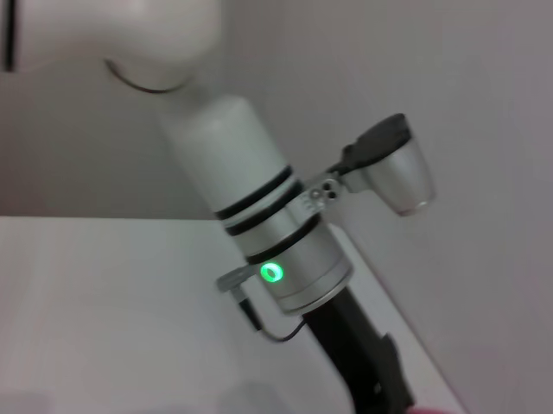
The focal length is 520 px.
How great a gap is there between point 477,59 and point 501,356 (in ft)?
1.08

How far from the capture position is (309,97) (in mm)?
1000

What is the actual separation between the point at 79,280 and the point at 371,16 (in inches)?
22.27

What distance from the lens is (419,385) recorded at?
1.966ft

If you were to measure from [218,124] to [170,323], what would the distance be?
326 mm

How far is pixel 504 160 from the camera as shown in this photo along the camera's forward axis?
56.2 cm

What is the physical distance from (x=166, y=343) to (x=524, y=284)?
37.9cm

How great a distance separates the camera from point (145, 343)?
22.20 inches

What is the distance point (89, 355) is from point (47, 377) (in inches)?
1.72

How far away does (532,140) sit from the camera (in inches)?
20.83

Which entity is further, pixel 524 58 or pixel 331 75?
pixel 331 75

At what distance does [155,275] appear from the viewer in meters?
0.66

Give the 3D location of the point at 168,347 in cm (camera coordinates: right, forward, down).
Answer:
(-12.2, 56.6, 15.0)

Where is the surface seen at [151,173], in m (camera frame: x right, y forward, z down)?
(-0.288, 1.154, -0.076)

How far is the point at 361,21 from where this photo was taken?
835 mm

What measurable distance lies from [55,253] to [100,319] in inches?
5.13

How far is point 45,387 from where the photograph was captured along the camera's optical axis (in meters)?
0.49

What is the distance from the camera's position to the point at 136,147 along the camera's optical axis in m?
1.12

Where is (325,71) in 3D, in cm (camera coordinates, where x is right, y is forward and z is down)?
(7.7, 94.6, -24.8)

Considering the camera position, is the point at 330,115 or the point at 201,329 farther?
the point at 330,115
